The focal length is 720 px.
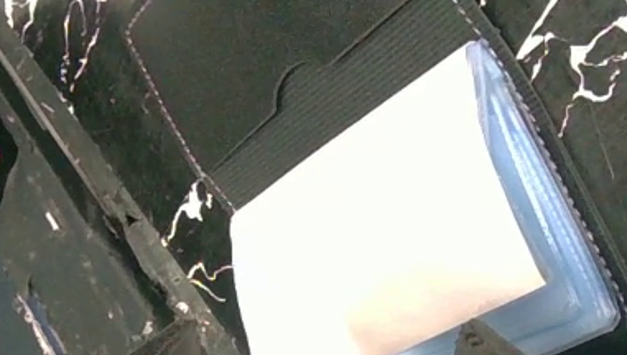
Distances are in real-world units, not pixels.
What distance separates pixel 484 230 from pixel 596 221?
1.01 inches

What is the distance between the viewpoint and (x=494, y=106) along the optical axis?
164 millimetres

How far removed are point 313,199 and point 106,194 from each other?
14.1cm

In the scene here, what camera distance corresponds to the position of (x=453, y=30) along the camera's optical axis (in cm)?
17.5

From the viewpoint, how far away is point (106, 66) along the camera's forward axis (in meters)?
0.275

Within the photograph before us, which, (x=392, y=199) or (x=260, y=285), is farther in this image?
(x=260, y=285)

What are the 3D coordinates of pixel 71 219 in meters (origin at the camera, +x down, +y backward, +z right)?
(0.018, -0.308, -0.103)

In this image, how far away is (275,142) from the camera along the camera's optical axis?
216 millimetres

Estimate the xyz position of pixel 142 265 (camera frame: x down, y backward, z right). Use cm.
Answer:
(3.6, -28.9, -6.9)

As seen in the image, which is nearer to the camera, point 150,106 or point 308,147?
point 308,147

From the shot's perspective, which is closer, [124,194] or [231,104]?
[231,104]

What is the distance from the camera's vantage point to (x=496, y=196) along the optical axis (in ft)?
0.509

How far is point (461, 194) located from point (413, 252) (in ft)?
0.060

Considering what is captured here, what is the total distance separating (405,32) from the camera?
18.4 centimetres

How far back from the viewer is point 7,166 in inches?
13.25

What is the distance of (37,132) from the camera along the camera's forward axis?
1.074 ft

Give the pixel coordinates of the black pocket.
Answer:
(297,20)

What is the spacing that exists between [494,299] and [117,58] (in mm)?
176

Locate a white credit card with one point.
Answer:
[394,217]
